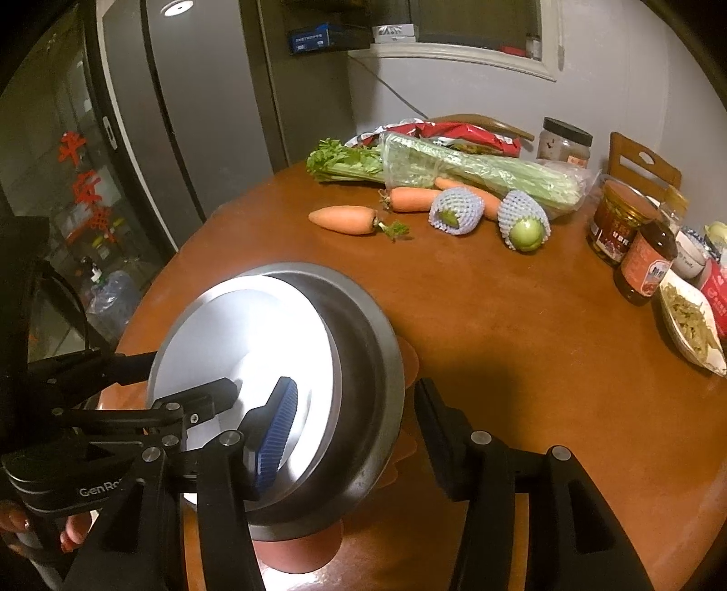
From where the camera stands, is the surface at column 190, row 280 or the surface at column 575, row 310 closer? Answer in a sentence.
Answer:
The surface at column 575, row 310 sits closer.
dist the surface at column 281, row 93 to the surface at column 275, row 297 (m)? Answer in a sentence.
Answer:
I'd say 0.887 meters.
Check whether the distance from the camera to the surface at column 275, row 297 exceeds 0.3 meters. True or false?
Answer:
false
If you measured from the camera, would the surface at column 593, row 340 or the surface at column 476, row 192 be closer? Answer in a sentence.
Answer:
The surface at column 593, row 340 is the nearer one.
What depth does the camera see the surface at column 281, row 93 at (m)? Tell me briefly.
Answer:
Roughly 0.661 meters.
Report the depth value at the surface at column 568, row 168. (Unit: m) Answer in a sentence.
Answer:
The camera is 0.262 meters from the surface at column 568, row 168.
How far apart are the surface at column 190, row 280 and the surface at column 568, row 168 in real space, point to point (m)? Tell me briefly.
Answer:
Best guess: 0.512 meters.
